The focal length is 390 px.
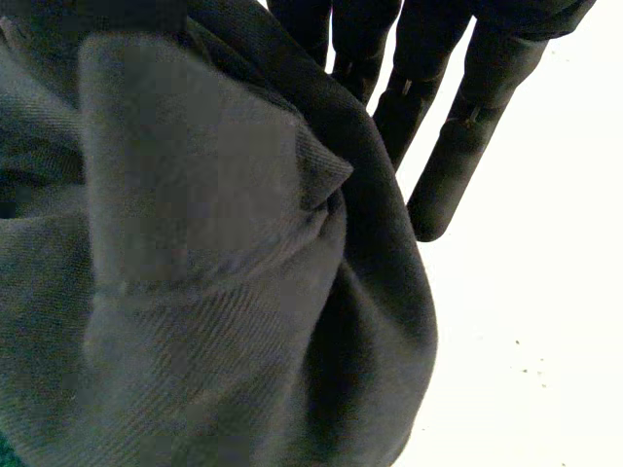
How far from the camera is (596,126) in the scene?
0.521 meters

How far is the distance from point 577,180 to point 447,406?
1.168 ft

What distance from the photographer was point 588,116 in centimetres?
52.1

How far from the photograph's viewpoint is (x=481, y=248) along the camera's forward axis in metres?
0.518

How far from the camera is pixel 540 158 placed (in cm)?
52.0

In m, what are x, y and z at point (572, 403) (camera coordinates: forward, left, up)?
(0.518, -0.361, -0.236)

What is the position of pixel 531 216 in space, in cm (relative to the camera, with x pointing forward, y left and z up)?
(51.9, -30.5, 1.9)

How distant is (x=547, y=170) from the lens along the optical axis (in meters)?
0.520

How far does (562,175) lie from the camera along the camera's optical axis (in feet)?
1.706

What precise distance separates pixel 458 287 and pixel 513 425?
0.667 feet

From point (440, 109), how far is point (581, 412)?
1.494 ft

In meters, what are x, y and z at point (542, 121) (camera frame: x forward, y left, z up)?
(0.520, -0.321, 0.150)

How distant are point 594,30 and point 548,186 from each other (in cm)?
22.3

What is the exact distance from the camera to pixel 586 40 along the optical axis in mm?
521

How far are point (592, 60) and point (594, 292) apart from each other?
1.043ft

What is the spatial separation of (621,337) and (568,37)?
417 mm

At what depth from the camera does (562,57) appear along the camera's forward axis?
521mm

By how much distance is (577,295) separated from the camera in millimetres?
519
